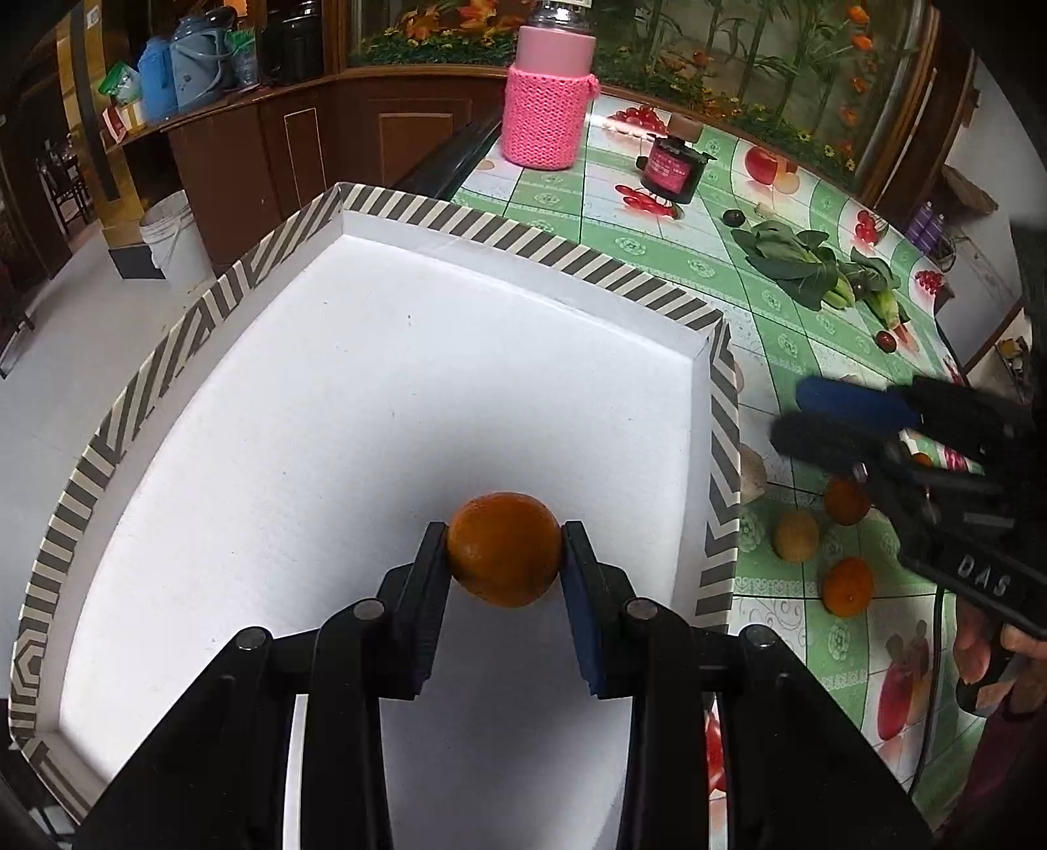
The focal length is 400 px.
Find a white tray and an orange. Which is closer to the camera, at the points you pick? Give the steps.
White tray: pixel (367, 367), depth ≈ 16.7 cm
Orange: pixel (504, 548), depth ≈ 10.2 cm
Depths: 10.2 < 16.7
Closer to the camera: orange
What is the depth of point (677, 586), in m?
0.14
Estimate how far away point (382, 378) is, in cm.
16.6
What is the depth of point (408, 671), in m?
0.07
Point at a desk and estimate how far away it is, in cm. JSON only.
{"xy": [773, 308], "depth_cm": 25.9}
